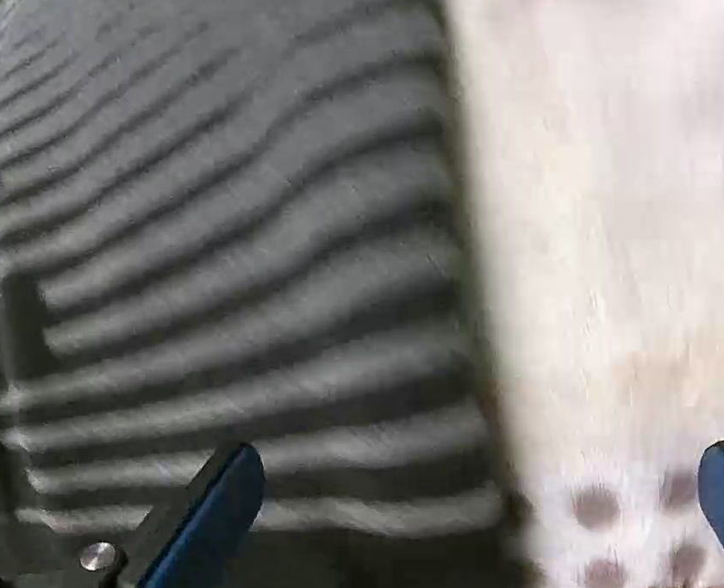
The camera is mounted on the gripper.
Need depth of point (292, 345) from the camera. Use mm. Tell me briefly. Point (292, 345) sits 144 millimetres from the camera.
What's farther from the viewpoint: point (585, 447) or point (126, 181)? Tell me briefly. Comparing how far point (585, 447) and point (126, 181) are from the camera, the farther is point (126, 181).
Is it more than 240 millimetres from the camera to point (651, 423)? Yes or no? No.
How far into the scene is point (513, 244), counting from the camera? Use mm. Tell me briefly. Looking through the camera, point (513, 244) is about 124 millimetres away.
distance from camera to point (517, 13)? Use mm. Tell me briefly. In this image, the depth of point (517, 13) is roughly 122 millimetres.
